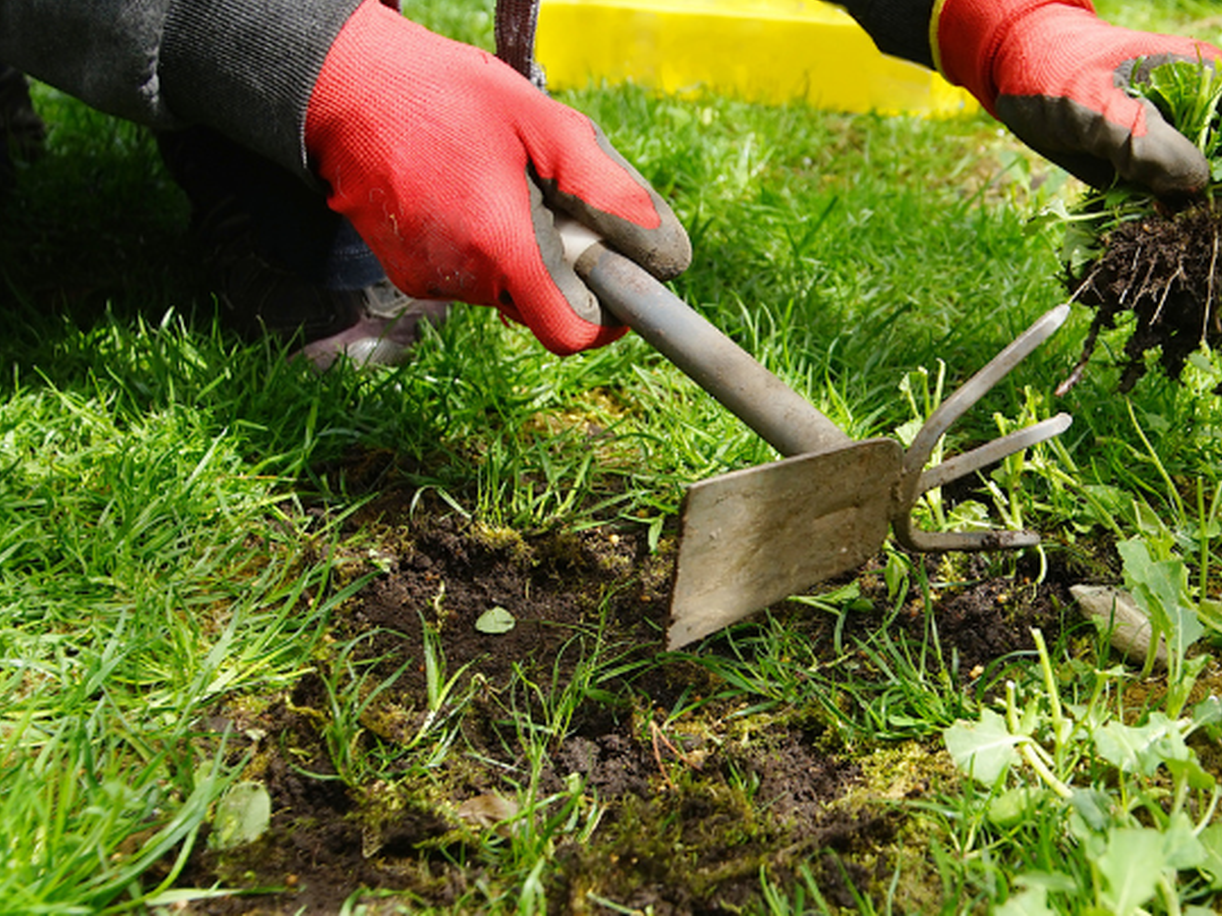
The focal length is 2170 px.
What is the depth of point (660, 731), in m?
0.86
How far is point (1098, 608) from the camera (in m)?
0.90
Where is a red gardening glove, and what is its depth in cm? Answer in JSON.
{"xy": [477, 177], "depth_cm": 89.2}
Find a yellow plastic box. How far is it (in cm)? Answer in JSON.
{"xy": [719, 37], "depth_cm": 142.1}
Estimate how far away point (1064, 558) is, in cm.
93.8
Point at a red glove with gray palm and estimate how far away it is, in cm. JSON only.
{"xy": [1096, 80], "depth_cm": 95.2}
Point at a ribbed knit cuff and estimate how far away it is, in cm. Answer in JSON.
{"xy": [255, 41], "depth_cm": 91.1}
